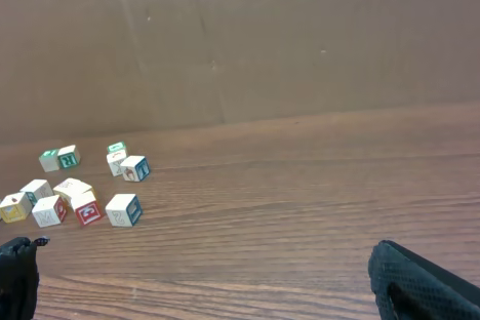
To reach the cube at 124,211, the hand has to go left.
